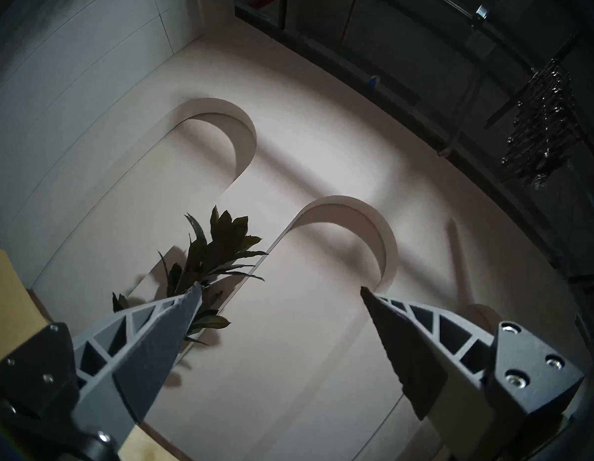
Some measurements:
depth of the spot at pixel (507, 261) It's about 70.7 inches away.
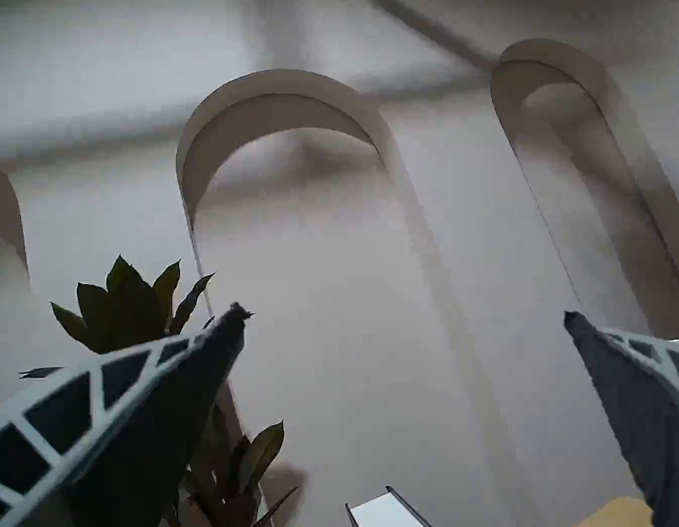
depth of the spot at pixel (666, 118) It's about 85.1 inches away.
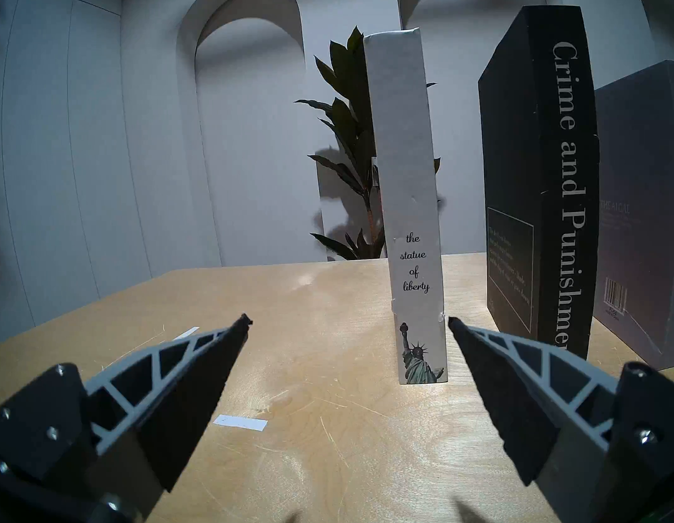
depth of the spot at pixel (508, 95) It's about 8.3 inches away.
